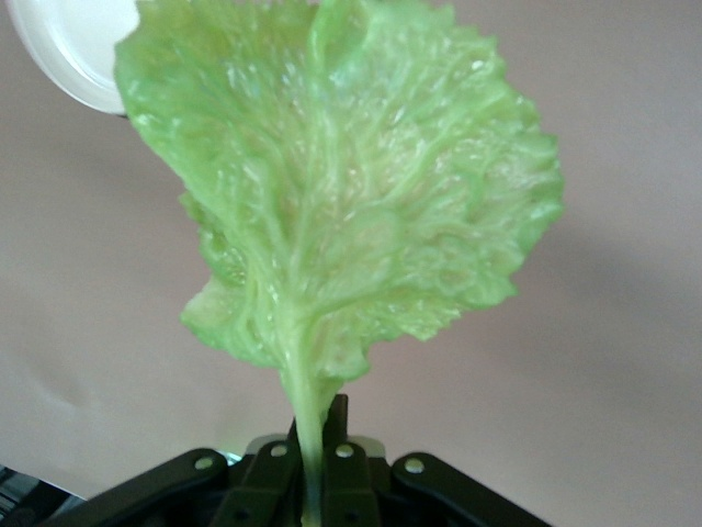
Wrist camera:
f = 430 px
Prompt: I'd like the distance from the camera to pixel (464, 421). Answer in m.
Response: 0.532

Prompt: Compared to pixel (270, 205), how much farther from the lens is pixel (104, 295)? Answer in m.
Response: 0.478

Prompt: camera to pixel (81, 259) distance pls
Answer in m.
Response: 0.561

Prompt: Let me know the depth of pixel (426, 111). Answer in m.
Response: 0.095

Prompt: Checking: how far is pixel (375, 472) from my camera right now? Answer in m.
Response: 0.115

Prompt: If I drew a straight line from pixel (375, 472) to pixel (81, 259), how long would it be? Answer in m.
Response: 0.583

Prompt: Range to pixel (41, 132)? Answer in m.
Response: 0.501

